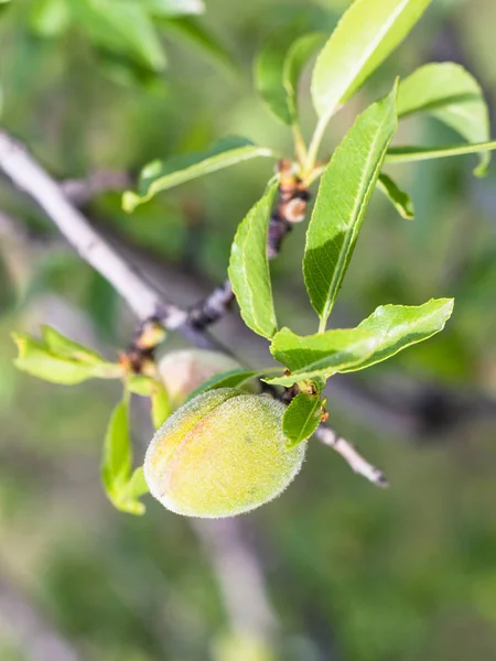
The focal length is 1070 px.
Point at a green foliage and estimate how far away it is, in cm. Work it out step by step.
Pixel: (345, 203)
Edges: (321, 328), (394, 88)
Size in pixels = √((394 - 321)² + (328 - 88)²) = 251 px
Real size ≈ 5.1 cm
Distance = focal length · real size / size in pixels = 1070 · 5.1 / 251 = 21.7 cm
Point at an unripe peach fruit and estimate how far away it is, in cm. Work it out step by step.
Pixel: (222, 455)
Edges: (146, 478), (305, 443)
Size in pixels = √((305 - 146)² + (478 - 443)²) = 163 px
Real size ≈ 3.3 cm
Distance = focal length · real size / size in pixels = 1070 · 3.3 / 163 = 21.7 cm
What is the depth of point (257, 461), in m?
0.216
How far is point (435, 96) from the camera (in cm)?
25.9
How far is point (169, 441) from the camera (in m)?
0.216
